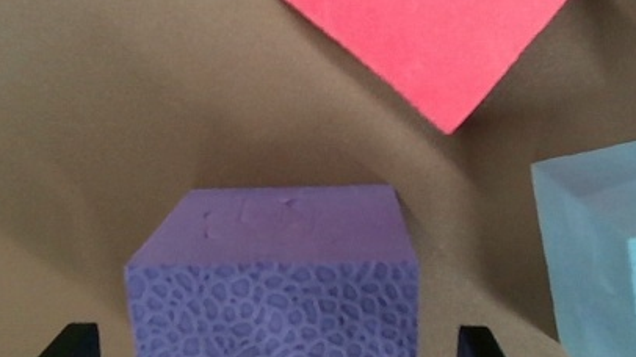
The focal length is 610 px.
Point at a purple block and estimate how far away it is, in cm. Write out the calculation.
Location: (271, 296)
Edge pixels: (137, 344), (416, 341)
Apparent size = √((416 - 137)² + (344 - 341)²) = 279 px
Physical size ≈ 5.8 cm
Depth = focal length × physical size / apparent size = 610 × 5.8 / 279 = 12.7 cm
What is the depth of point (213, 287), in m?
0.123
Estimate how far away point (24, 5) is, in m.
0.175
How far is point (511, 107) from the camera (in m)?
0.175
